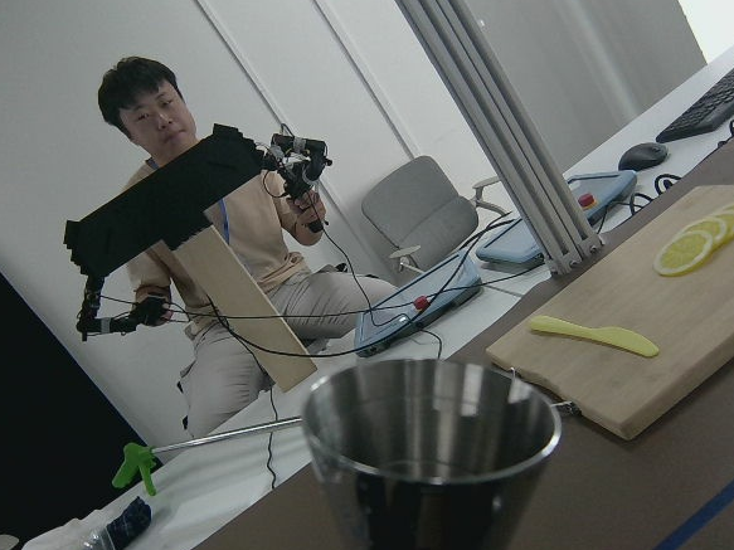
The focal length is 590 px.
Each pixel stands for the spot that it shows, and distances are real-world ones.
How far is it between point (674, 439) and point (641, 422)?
26 millimetres

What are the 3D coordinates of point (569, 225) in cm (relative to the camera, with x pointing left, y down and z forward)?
(-24.9, -6.0, 71.9)

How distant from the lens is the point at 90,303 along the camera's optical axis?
1328mm

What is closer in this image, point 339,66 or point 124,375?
point 124,375

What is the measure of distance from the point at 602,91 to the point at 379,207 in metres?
1.157

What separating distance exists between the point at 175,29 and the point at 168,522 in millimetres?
2017

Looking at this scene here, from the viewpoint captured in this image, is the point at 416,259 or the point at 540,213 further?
the point at 416,259

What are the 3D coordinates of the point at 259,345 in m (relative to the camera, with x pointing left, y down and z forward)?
(0.232, 0.153, 1.271)

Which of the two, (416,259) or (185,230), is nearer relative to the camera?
(185,230)

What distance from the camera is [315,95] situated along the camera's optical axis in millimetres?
2561

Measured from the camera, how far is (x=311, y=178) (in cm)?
134.1

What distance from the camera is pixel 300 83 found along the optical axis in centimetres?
253.9

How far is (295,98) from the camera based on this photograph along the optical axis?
8.327ft

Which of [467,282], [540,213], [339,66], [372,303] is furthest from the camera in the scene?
[339,66]

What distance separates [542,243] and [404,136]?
6.720 ft

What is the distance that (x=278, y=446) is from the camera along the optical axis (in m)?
1.064

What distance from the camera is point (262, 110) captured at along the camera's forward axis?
2.499 m

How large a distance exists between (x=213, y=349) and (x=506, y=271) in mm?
843

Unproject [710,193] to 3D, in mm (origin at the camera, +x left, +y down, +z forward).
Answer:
(-389, -93, 661)

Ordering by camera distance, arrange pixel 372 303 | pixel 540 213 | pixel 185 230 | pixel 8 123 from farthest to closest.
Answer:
pixel 8 123 > pixel 372 303 > pixel 185 230 > pixel 540 213

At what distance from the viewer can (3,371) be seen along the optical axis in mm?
2211

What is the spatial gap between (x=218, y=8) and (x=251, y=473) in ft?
6.718

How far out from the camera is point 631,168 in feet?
4.003
